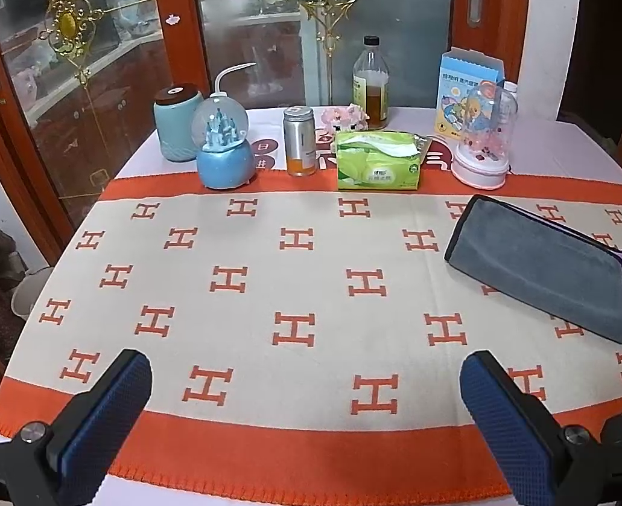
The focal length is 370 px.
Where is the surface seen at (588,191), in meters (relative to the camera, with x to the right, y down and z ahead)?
(0.562, -0.121, 0.591)

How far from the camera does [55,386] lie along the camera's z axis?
0.355 metres

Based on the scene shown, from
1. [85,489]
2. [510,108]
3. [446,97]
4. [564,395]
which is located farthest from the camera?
[446,97]

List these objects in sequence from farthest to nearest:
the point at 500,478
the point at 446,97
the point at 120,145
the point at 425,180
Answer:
the point at 120,145
the point at 446,97
the point at 425,180
the point at 500,478

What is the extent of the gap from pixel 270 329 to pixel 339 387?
0.106 metres

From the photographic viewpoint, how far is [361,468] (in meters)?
0.302

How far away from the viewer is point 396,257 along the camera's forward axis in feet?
1.611

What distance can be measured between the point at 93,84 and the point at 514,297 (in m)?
1.135

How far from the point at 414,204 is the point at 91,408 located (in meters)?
0.554

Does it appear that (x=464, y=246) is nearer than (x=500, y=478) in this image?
No

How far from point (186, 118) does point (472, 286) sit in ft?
1.854

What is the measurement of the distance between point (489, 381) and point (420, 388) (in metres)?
0.287

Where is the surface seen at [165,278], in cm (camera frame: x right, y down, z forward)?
(-19.8, 3.5, 48.0)

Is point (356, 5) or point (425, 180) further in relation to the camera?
point (356, 5)

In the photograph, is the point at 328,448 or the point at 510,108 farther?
the point at 510,108

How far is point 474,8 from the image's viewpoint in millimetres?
680

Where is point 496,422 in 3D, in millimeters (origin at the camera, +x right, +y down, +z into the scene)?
(53, 48, 89)

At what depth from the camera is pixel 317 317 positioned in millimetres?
427

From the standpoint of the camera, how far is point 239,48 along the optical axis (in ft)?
2.638

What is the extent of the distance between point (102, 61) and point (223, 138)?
60.4 centimetres

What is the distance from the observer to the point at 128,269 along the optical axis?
49.3cm

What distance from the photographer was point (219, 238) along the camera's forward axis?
1.745 ft

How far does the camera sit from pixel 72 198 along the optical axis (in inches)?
46.04
